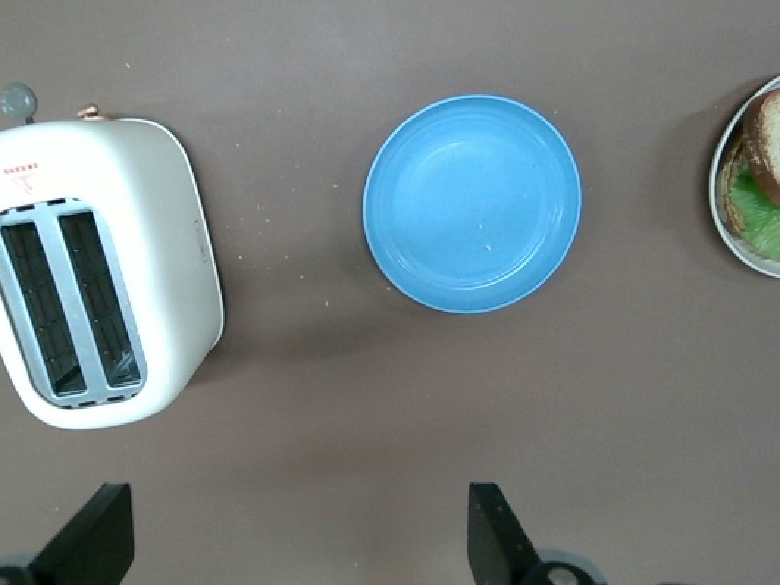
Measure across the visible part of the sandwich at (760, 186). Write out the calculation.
Physical size ≈ 14.6 cm
Edges: (760, 96), (760, 255)
Apparent size = 255 - 96 = 159 px
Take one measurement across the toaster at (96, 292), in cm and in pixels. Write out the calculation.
Physical size ≈ 21.6 cm
Edges: (59, 121), (125, 422)
Apparent size = √((125 - 59)² + (422 - 121)²) = 308 px
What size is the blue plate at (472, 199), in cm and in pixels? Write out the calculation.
Physical size ≈ 19.8 cm
Edges: (363, 204), (580, 204)
Apparent size = 580 - 363 = 217 px
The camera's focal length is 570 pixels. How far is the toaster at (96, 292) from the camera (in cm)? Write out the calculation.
Depth = focal length · physical size / apparent size = 570 · 21.6 / 308 = 40.0 cm
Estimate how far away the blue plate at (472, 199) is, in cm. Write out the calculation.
Depth = focal length · physical size / apparent size = 570 · 19.8 / 217 = 52.0 cm
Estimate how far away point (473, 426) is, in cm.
59.8
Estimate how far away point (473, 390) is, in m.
0.59
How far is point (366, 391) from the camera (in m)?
0.59
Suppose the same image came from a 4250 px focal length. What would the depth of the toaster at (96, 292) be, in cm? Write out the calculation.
Depth = focal length · physical size / apparent size = 4250 · 21.6 / 308 = 298.1 cm
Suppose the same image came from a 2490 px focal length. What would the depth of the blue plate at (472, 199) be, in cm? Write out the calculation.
Depth = focal length · physical size / apparent size = 2490 · 19.8 / 217 = 227.2 cm
